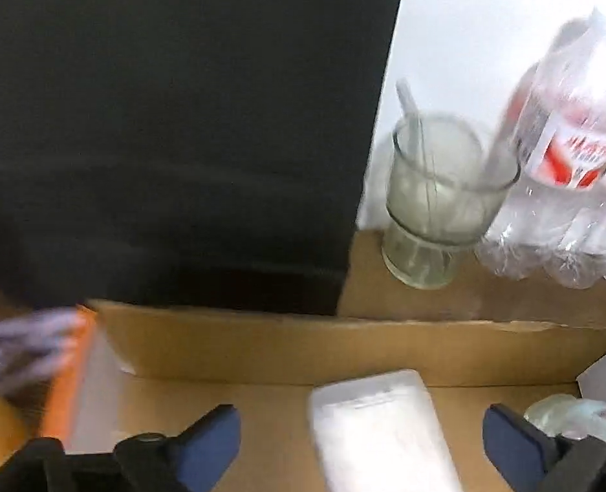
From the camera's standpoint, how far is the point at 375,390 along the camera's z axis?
0.242 m

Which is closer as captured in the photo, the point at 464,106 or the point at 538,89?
the point at 538,89

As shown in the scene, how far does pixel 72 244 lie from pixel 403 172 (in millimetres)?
210

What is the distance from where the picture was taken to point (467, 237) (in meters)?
0.307

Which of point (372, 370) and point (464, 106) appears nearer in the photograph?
point (372, 370)

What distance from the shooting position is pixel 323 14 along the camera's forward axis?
0.563 feet

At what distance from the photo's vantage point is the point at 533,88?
278 millimetres

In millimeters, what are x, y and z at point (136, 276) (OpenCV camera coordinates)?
(-104, 17, 290)

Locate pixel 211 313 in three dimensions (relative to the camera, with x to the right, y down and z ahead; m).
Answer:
(-0.047, 0.034, 0.240)

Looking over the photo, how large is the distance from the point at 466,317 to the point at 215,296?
0.180 m

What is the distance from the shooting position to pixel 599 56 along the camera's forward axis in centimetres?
24.0

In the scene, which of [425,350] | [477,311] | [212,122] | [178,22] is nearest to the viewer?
[178,22]

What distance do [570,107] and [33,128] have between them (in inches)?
12.11

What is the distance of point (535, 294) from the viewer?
1.172 feet

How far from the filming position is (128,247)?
0.902 feet

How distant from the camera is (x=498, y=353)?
10.28 inches

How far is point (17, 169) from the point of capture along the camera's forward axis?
0.238 m

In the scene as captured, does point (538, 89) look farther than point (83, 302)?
No

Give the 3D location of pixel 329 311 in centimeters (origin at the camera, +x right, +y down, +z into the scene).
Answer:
(1.6, 4.1, 29.9)

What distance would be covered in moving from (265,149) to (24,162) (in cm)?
13.9

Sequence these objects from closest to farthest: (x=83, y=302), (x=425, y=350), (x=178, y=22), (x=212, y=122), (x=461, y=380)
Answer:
(x=178, y=22) < (x=212, y=122) < (x=425, y=350) < (x=461, y=380) < (x=83, y=302)

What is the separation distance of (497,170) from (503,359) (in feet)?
0.439

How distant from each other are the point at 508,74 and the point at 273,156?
0.184 meters
